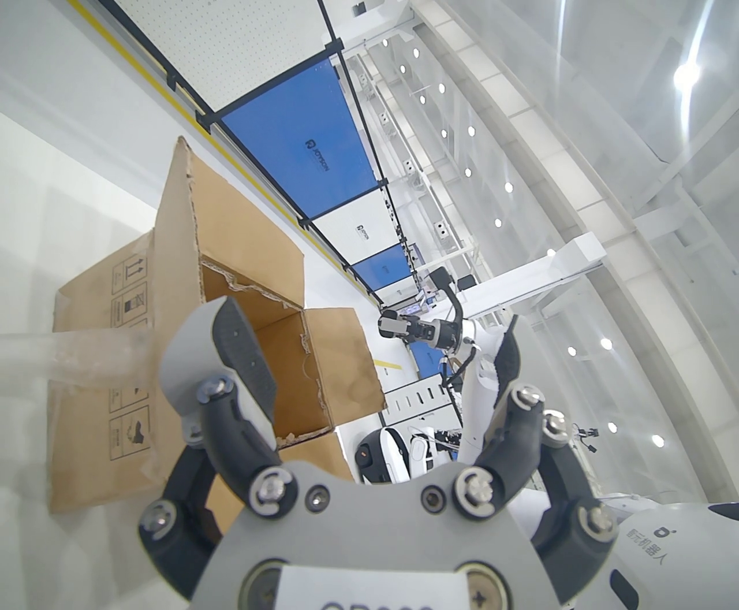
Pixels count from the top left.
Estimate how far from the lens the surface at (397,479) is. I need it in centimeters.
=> 206.7 cm
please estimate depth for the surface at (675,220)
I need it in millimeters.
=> 3446 mm
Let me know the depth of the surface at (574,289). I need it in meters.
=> 5.145 m
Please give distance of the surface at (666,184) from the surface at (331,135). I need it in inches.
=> 172.4 in
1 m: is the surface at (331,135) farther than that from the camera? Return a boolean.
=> True
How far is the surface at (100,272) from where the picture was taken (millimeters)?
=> 276 mm
